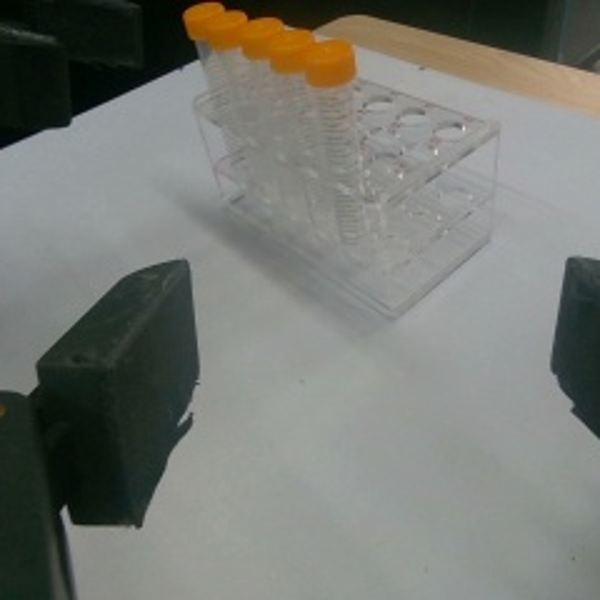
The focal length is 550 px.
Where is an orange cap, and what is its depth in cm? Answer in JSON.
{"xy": [331, 56], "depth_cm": 21.4}
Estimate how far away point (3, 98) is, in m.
0.14
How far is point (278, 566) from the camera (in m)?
0.20
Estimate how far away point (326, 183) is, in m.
0.25
